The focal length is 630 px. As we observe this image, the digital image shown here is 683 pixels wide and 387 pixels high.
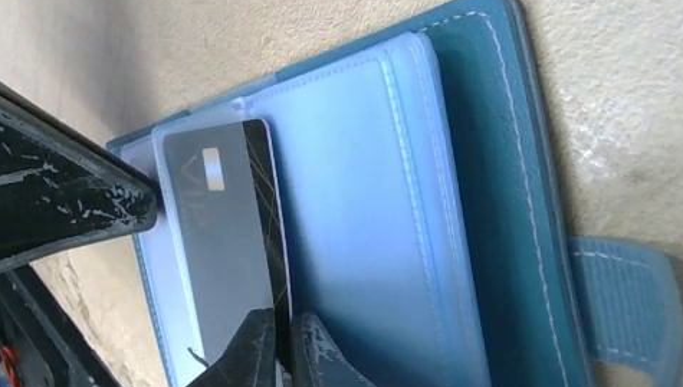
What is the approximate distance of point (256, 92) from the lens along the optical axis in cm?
13.8

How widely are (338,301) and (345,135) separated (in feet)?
0.12

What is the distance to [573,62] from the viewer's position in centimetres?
9.7

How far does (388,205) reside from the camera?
0.11 metres

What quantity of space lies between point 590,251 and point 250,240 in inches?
3.01

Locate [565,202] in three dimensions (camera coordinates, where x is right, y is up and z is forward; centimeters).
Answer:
(3.6, -0.1, 10.3)

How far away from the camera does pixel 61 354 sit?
32.1cm

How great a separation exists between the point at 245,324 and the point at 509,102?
6.7 cm

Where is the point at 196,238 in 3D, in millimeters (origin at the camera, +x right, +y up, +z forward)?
(-40, -12, 169)

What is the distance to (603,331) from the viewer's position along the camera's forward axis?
10.1 centimetres

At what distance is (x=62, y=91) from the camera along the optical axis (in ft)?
0.77

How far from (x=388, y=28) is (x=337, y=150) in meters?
0.02

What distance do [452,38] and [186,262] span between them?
10.7 cm

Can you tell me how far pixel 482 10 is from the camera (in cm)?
10.1

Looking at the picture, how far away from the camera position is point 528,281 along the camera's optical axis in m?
0.10

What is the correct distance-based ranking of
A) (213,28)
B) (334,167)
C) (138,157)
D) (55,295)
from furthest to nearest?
1. (55,295)
2. (138,157)
3. (213,28)
4. (334,167)

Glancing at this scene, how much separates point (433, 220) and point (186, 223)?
0.286ft

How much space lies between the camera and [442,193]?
0.10 m

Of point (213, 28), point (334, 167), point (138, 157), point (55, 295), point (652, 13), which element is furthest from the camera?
point (55, 295)

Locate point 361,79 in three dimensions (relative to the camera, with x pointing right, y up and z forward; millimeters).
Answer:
(3, 20, 112)

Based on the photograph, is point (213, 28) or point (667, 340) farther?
point (213, 28)

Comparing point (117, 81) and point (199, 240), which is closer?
point (199, 240)
